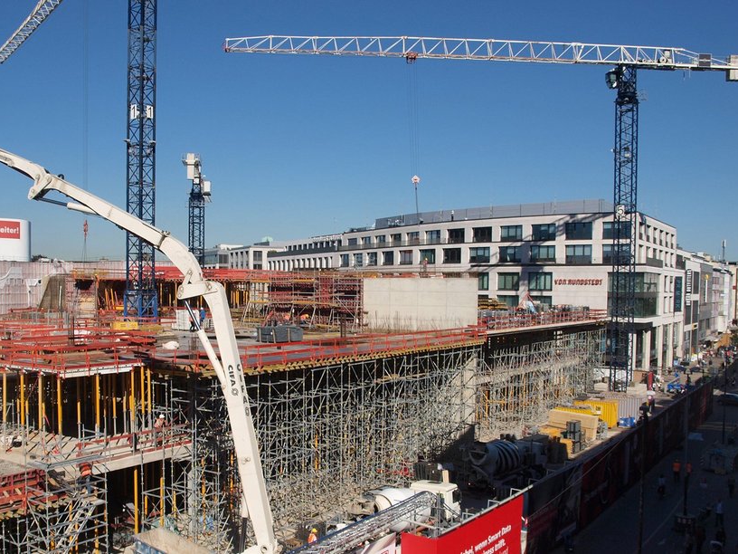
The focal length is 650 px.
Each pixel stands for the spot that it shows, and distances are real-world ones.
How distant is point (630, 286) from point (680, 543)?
122 ft

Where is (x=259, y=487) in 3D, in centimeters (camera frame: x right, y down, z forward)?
(-268, 512, 1561)

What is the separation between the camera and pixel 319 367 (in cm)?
2452

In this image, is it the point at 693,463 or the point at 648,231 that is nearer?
the point at 693,463

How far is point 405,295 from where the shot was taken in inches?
1683

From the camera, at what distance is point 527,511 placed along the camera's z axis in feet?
73.1

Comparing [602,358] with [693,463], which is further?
[602,358]

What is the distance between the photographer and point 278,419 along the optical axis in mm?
23171

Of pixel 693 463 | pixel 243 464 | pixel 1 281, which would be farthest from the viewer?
pixel 1 281

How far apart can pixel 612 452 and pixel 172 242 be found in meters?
22.1

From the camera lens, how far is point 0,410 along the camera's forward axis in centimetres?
2572

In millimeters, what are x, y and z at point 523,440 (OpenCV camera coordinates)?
(7931, 8435, 33949)

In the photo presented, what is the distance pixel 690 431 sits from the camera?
143ft

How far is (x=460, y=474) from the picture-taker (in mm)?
30469

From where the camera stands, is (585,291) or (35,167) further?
(585,291)

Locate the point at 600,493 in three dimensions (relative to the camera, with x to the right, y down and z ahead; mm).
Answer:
(9831, 9250, 28256)

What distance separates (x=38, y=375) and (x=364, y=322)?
2605cm

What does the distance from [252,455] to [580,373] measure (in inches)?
1709

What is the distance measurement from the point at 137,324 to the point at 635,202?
4450cm

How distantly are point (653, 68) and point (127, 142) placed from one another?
4678 cm

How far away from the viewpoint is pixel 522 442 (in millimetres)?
33025

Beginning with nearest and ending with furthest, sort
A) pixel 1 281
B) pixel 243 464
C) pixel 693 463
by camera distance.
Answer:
pixel 243 464 → pixel 693 463 → pixel 1 281

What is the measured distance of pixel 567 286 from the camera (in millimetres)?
65274
